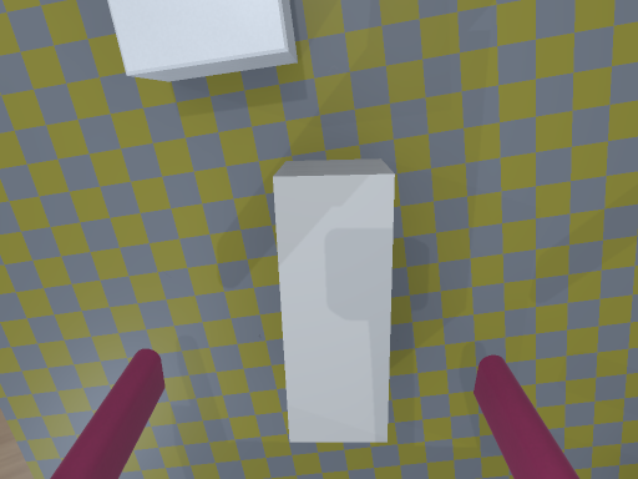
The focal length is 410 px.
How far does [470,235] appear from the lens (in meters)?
0.148

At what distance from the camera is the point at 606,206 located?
0.143 metres

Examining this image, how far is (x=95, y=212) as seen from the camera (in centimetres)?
15.0

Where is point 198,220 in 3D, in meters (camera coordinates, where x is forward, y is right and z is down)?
(0.150, -0.044, -0.007)

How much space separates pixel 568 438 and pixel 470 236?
102 mm

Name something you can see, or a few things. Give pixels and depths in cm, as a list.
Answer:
- block [335, 296]: 12.1 cm

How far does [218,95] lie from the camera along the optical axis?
136 mm

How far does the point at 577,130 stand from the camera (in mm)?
136

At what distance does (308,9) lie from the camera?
0.127m

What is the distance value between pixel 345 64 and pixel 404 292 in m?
0.083

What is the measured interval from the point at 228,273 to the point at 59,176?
0.069 meters

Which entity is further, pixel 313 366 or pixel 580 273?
pixel 580 273

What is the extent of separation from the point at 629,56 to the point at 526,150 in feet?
0.130

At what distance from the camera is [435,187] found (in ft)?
0.469

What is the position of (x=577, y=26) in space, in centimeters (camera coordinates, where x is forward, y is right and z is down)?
(12.6, 7.9, -6.5)

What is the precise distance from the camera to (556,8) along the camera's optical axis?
0.125 m

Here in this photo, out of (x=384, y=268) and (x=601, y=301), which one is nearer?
(x=384, y=268)

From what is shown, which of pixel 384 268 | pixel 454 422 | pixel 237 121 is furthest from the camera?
pixel 454 422
